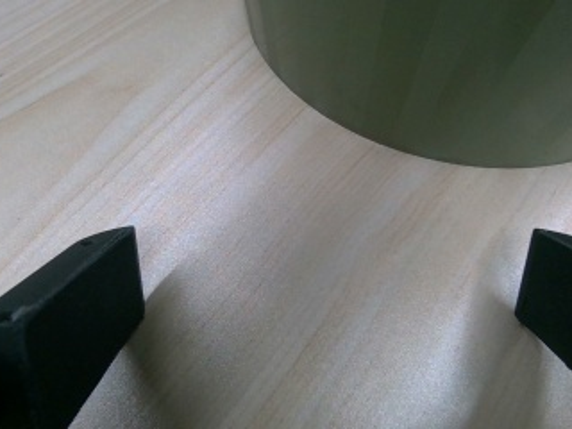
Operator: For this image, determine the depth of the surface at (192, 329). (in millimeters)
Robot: I'd estimate 96 millimeters.
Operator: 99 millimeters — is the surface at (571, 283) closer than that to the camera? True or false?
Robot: True
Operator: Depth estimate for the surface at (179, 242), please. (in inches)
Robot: Around 4.2 inches.
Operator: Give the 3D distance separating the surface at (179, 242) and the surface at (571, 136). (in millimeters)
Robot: Roughly 111 millimeters.
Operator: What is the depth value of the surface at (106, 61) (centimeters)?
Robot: Roughly 13.9 centimeters from the viewpoint.
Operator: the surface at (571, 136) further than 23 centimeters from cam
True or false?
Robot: False
